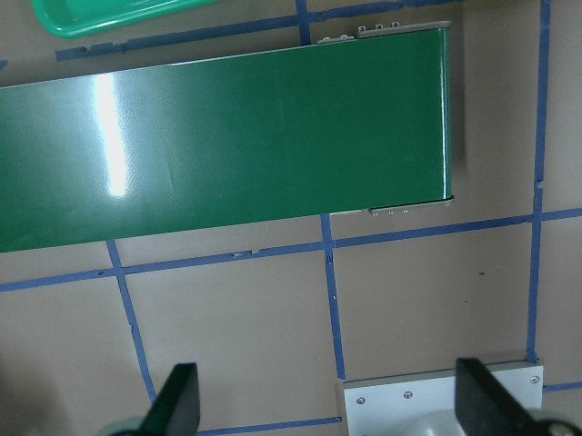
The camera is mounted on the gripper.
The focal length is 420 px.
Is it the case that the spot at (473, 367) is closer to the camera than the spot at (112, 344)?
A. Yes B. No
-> A
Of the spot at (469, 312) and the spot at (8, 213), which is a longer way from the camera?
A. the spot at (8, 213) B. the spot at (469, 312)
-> B
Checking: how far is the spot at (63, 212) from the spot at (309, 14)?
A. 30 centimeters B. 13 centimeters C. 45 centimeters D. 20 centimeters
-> A
